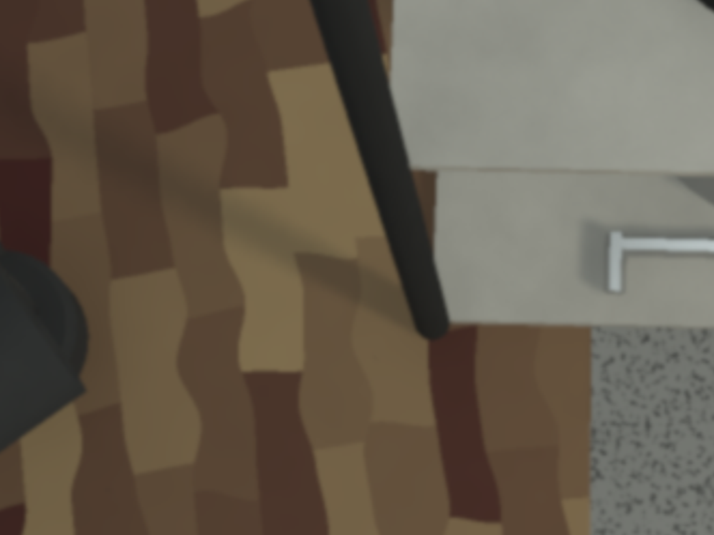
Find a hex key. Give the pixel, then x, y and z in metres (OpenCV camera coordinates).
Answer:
(665, 248), at (0.135, -0.008, 1.122)

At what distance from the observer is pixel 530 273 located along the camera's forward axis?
3.720ft

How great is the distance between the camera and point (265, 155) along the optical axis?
1163mm

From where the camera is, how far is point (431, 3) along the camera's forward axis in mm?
902

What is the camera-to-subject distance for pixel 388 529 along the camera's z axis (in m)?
1.12

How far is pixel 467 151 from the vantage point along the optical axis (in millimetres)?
888
